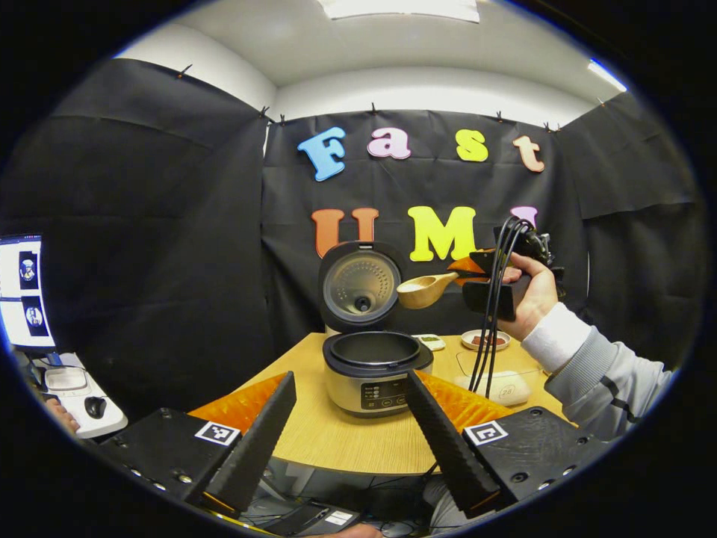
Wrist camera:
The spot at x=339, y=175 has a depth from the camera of 1.15 metres.
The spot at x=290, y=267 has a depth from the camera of 1.12 metres.
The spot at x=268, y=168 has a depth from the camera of 1.15 metres.
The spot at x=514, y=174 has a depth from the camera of 1.01 metres.
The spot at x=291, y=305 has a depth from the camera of 1.14 metres.
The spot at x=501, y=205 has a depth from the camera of 1.04 metres.
